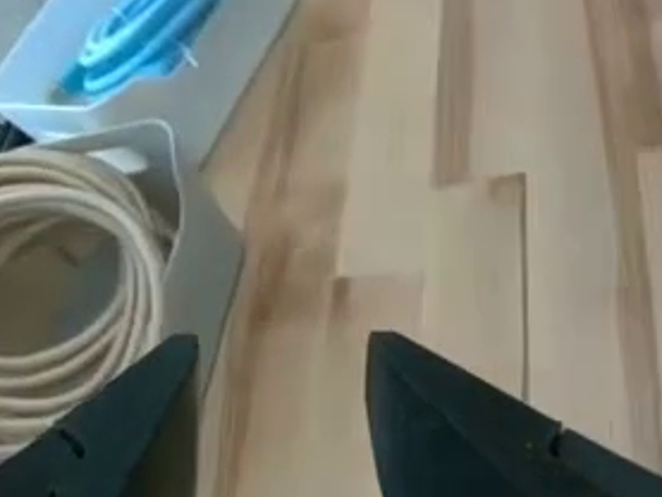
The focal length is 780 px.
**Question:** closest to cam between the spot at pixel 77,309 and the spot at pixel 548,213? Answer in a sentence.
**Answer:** The spot at pixel 548,213 is closer.

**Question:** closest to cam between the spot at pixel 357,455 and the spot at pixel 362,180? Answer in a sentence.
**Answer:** The spot at pixel 357,455 is closer.

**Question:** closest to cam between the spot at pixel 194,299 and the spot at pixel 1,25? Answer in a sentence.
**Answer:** The spot at pixel 194,299 is closer.

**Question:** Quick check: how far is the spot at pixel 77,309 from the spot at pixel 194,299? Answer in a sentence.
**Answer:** My estimate is 0.111 m.

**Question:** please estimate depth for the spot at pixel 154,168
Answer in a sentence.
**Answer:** The camera is 0.384 m from the spot at pixel 154,168.

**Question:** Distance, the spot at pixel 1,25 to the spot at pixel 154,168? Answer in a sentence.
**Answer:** My estimate is 2.745 m.

